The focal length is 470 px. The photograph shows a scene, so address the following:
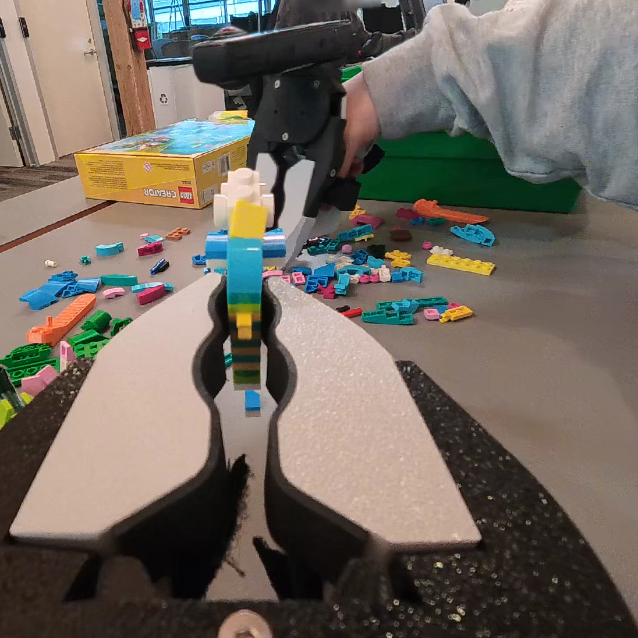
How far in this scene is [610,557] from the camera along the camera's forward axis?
0.626ft

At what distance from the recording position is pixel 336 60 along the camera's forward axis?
0.347 meters

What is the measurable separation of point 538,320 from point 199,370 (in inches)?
11.47

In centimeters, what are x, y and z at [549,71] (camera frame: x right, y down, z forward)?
(14.4, -16.1, 33.5)

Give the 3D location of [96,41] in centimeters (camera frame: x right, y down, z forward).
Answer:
(-230.8, -285.2, 445.9)

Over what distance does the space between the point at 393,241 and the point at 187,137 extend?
348 mm

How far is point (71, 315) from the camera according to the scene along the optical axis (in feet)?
1.042

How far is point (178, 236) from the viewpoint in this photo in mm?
461

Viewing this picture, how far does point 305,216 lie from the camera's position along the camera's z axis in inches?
14.16

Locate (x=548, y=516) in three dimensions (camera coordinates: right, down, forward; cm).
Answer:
(3.1, 2.8, 7.3)

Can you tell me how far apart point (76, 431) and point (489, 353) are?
0.266 meters

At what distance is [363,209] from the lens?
53.5 centimetres

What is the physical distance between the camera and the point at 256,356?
12.4cm

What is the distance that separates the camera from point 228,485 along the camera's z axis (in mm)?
205

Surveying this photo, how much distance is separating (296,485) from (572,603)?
0.117 ft

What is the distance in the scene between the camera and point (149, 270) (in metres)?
0.398
